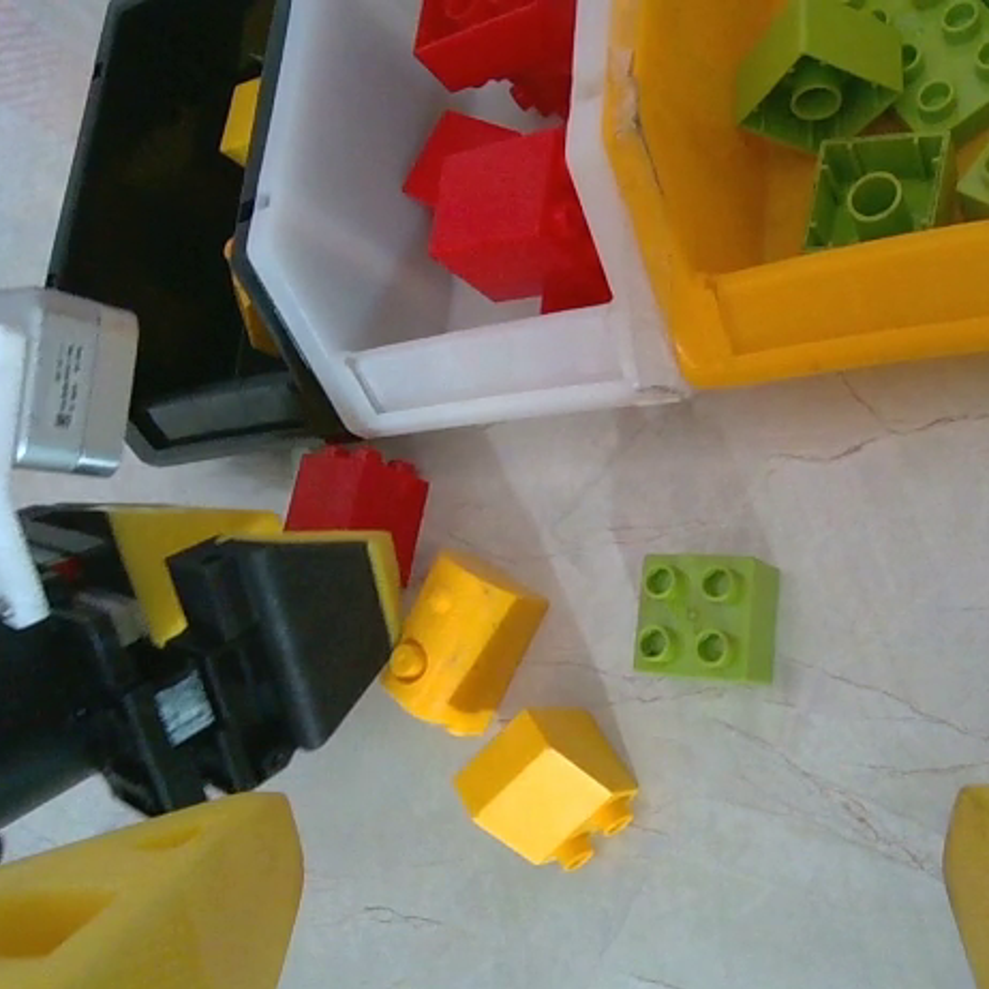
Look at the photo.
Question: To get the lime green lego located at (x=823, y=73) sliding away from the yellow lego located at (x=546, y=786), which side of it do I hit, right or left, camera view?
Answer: Left.

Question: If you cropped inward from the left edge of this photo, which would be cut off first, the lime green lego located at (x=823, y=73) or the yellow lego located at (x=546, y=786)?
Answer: The yellow lego.

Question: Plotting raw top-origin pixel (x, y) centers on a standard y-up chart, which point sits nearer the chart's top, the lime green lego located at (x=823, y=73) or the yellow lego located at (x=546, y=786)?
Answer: The yellow lego.

